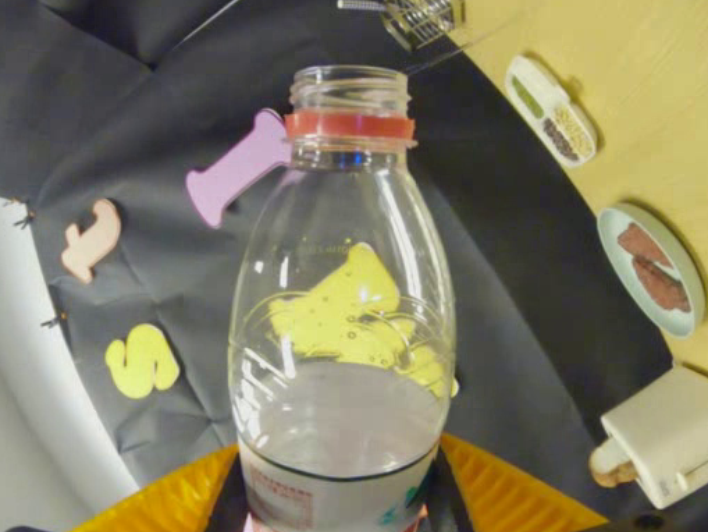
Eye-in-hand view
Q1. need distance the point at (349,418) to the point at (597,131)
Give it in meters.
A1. About 0.448 meters apart.

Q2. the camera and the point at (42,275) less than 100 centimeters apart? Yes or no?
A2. no

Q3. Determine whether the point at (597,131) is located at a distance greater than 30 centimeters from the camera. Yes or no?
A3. yes

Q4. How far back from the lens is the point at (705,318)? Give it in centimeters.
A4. About 38.4 centimeters.

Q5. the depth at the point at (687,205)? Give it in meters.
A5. 0.318 meters.

